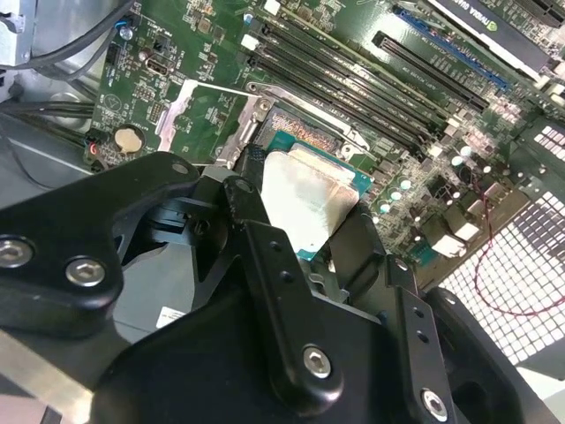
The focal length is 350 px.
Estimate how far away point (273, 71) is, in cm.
23.5
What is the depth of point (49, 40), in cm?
24.2
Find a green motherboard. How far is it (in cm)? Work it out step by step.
Pixel: (422, 90)
Edges: (96, 131), (522, 131)
Size in the image = 522 − 96 = 426 px
True size ≈ 31.9 cm
Distance = focal length × true size / size in the image = 350 × 31.9 / 426 = 26.2 cm
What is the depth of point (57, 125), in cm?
28.0
